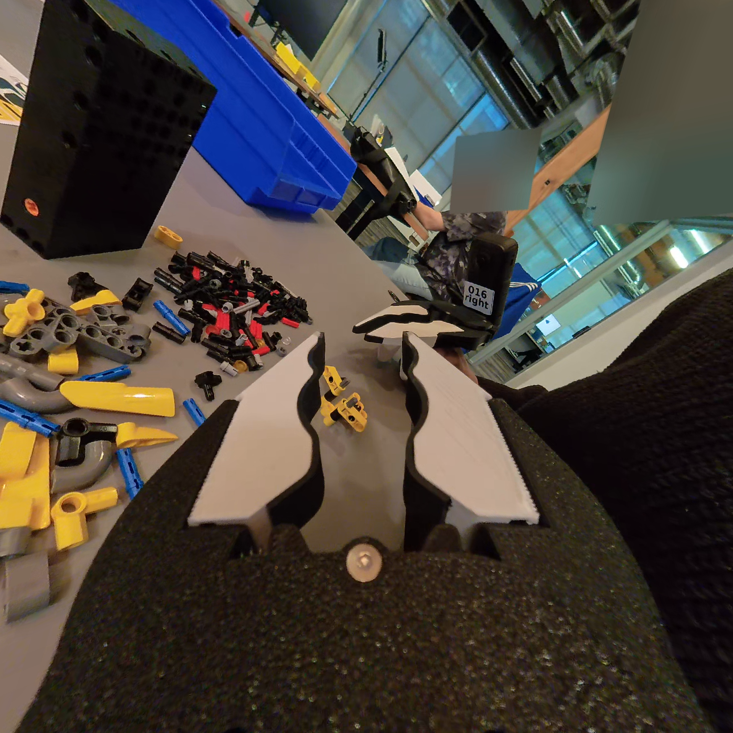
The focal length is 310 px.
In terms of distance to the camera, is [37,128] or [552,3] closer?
[37,128]

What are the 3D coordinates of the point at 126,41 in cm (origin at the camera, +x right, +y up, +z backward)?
(-8.3, 11.3, -10.7)

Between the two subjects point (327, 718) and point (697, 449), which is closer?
point (327, 718)

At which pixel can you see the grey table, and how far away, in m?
(257, 246), 0.314 m

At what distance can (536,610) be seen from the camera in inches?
1.83

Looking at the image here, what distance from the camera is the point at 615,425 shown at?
19.0 centimetres

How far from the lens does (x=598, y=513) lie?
6.4 centimetres

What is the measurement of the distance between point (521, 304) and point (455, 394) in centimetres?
212.8

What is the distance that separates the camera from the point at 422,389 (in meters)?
0.099

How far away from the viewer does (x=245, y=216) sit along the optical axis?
333 millimetres

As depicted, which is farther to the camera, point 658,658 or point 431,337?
point 431,337

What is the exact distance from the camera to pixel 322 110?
3911 millimetres

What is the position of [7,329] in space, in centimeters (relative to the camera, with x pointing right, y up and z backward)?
(-13.0, 1.3, -11.2)

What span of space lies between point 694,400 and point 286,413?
0.207 meters

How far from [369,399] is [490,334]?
14.1 centimetres

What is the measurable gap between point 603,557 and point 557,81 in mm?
5626

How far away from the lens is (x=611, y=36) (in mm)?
2720

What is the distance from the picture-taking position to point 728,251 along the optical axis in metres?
2.330

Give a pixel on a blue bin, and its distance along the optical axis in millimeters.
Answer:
[257, 119], 306 millimeters
